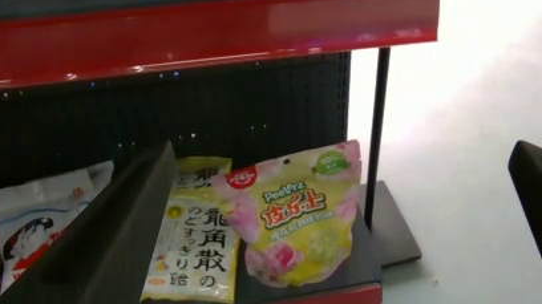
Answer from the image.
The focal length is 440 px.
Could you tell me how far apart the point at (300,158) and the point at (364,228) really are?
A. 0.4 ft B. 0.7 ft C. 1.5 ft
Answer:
B
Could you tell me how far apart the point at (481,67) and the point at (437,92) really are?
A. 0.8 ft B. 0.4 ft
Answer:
A
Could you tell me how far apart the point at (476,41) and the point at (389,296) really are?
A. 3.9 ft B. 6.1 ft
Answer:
A
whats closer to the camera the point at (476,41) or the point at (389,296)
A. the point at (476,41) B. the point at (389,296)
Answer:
B
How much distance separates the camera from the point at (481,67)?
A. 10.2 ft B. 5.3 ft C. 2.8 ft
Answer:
B
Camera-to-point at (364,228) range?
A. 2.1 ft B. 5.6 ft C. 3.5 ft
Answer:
A
